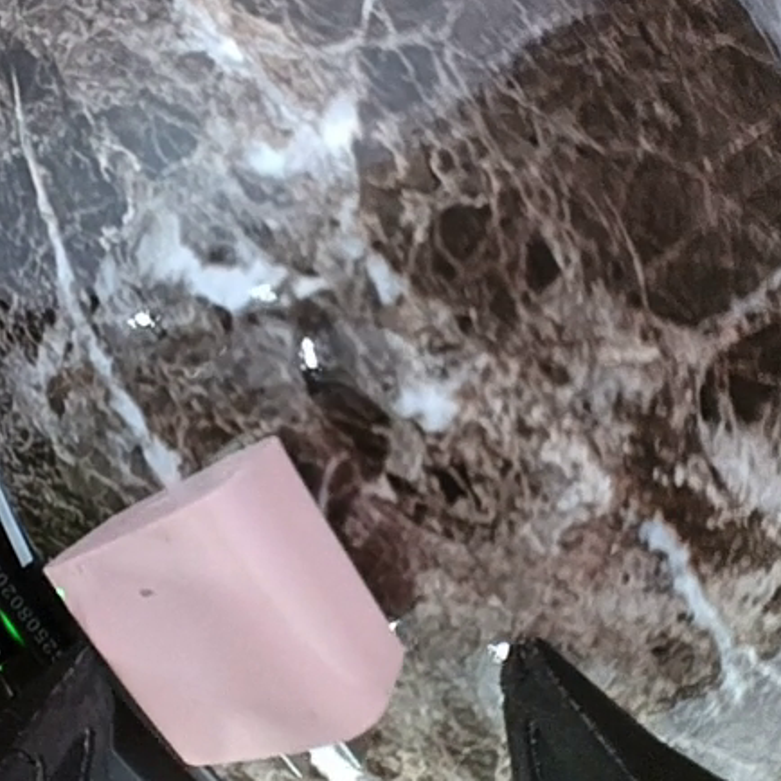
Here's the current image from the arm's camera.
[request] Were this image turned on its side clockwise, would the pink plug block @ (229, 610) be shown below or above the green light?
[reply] below
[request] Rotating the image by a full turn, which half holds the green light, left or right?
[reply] left
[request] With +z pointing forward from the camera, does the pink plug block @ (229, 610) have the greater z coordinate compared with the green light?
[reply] no
